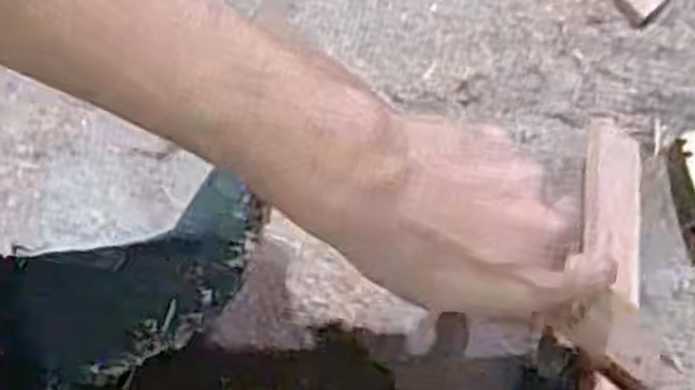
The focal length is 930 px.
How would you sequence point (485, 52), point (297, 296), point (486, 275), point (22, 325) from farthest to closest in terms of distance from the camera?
point (485, 52) → point (297, 296) → point (22, 325) → point (486, 275)

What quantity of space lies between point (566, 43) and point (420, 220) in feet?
0.838

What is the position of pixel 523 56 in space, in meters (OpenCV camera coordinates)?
(0.106, -0.083, 0.562)

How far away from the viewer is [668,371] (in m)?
0.498

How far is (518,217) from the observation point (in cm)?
36.9

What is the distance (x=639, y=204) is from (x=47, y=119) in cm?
34.5

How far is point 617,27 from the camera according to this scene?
1.856ft

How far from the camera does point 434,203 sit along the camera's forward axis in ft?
1.163

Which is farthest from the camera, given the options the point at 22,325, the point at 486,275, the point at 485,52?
the point at 485,52

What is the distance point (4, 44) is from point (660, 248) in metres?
0.359

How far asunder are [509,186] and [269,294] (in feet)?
0.615

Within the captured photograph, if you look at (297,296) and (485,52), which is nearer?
(297,296)

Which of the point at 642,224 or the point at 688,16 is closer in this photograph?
the point at 642,224

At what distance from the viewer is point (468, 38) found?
0.569 metres

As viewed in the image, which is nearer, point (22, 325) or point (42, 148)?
point (22, 325)

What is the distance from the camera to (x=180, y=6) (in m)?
0.308

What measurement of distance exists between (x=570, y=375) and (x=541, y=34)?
208 mm

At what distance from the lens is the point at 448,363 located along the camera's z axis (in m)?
0.503

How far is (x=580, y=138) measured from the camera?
0.543 meters

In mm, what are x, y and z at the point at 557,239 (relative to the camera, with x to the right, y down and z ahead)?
(85, 18, 378)

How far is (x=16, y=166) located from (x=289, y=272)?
0.175 m

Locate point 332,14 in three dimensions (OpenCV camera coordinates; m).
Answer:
(-0.009, -0.111, 0.578)

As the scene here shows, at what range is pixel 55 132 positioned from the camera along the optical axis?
55.6 cm
